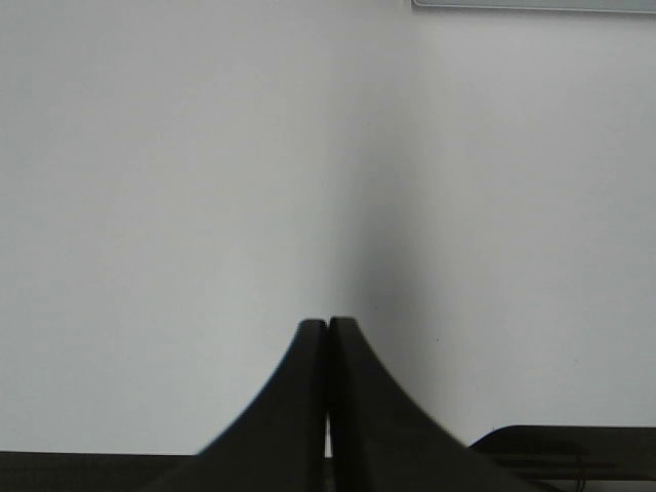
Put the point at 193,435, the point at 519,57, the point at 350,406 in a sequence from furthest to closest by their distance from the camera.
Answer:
the point at 519,57 > the point at 193,435 > the point at 350,406

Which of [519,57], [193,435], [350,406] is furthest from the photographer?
[519,57]

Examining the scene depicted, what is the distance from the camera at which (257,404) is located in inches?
3.19

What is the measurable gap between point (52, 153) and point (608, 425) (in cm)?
46.9

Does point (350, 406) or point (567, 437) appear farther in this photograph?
point (567, 437)

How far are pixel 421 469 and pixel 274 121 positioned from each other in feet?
1.185

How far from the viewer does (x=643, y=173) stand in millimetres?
401

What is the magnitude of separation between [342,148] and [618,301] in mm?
241

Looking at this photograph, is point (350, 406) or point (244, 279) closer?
point (350, 406)

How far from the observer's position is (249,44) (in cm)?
40.8

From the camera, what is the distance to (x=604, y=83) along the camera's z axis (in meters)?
0.408

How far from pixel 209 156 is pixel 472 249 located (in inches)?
8.54

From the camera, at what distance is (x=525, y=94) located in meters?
0.406

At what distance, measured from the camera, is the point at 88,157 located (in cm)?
39.6

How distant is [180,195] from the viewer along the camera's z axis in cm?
39.4

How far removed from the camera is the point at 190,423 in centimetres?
37.3

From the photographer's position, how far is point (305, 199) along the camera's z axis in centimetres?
39.5

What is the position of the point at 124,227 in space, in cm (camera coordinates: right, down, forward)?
(-15.5, 0.3, 39.0)

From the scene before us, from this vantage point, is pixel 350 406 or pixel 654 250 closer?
pixel 350 406

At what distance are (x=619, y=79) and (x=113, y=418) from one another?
1.539 feet

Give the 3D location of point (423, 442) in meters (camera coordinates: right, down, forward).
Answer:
(0.013, 0.030, 0.070)

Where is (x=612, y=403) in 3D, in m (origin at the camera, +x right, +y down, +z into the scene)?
(0.213, 0.134, 0.380)

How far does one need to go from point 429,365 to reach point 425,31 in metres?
0.264
